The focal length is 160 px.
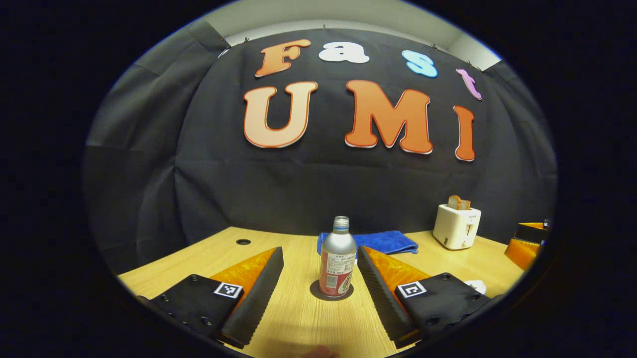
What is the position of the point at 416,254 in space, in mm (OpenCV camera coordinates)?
(334, 281, 410)

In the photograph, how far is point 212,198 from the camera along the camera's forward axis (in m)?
0.562

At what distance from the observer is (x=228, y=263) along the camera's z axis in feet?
1.067

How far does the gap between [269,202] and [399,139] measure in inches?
21.40

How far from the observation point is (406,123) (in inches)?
19.54

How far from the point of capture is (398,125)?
500 millimetres

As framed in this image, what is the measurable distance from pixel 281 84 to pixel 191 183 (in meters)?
0.619

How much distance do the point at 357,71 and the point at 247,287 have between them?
0.758 meters

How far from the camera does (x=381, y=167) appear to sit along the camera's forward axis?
0.536 metres

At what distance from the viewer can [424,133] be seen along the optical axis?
49.4 centimetres

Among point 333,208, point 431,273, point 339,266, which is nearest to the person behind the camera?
point 339,266

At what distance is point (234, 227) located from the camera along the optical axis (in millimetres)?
577

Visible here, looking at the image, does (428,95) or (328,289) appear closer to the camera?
(328,289)

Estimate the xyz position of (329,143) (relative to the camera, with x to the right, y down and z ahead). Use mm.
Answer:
(39, -144, 524)

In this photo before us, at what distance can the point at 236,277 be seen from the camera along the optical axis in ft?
0.245

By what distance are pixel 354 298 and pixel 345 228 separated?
19.8cm

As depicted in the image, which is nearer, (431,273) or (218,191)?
(431,273)
